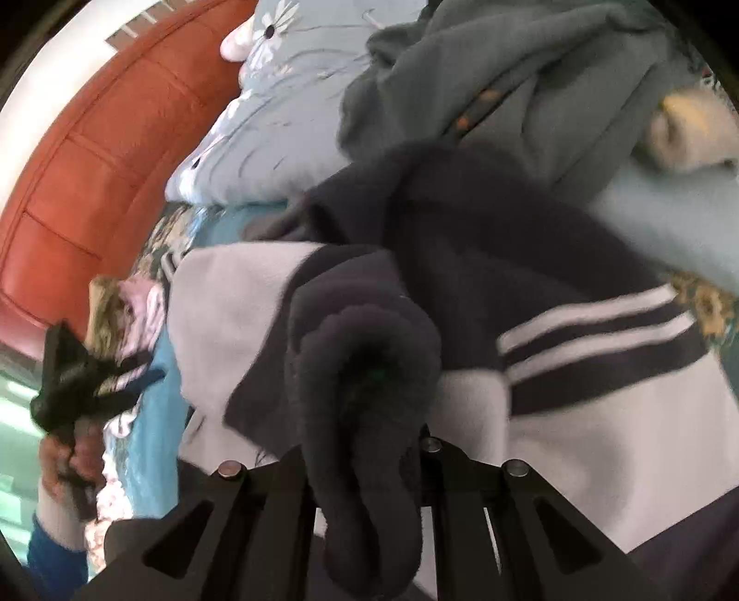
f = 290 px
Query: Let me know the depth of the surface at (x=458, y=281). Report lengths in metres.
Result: The camera is 0.138m from the surface at (x=458, y=281).
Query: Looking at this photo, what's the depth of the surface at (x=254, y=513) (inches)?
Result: Around 2.5in.
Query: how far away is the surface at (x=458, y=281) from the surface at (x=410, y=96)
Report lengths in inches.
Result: Roughly 5.1in in a straight line.
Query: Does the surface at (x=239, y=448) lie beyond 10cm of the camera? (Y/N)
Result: Y.
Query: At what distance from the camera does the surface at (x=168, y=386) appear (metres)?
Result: Maybe 0.322m.
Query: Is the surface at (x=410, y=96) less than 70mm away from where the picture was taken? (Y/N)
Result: N.
